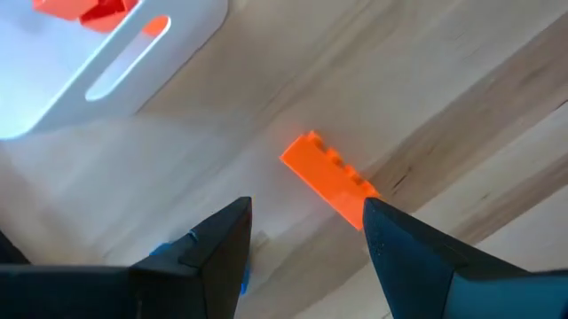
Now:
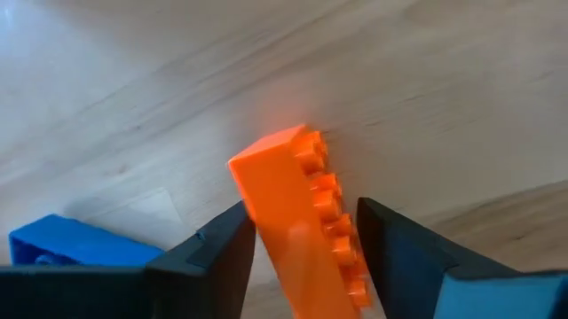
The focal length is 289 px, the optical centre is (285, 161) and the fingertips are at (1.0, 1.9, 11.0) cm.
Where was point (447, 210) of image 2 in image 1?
[389, 151]
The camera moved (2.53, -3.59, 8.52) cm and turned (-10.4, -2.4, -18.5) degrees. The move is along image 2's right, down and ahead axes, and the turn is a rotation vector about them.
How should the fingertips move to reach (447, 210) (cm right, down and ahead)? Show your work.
Same point in image 1: (389, 151)
Lens distortion: small
With the camera's turn undone = (389, 151) rotated by (10.4, 2.4, 18.5) degrees = (410, 135)
Disparity in y = 135 - 210 = -75 px
Pixels from centre = 135 - 161 = -26 px
Depth = (focal length × move down - pixels from centre × move ahead) / disparity = (289 × (-3.59) - (-26) × 8.52) / (-75) = (-1037.51 - (-221.52)) / (-75) = -815.99 / (-75) = 10.9 cm
Right of the camera = (x - centre x) × depth / focal length = (447 - 285) × 10.9 / 289 = 6.1 cm
Down from the camera = (y - centre y) × depth / focal length = (210 - 161) × 10.9 / 289 = 1.8 cm
Offset = (right, down, depth) - fingertips = (6.1, 1.8, 10.9) - (1.0, 1.9, 11.0) = (5.1, -0.1, -0.1) cm
Between the fingers? no
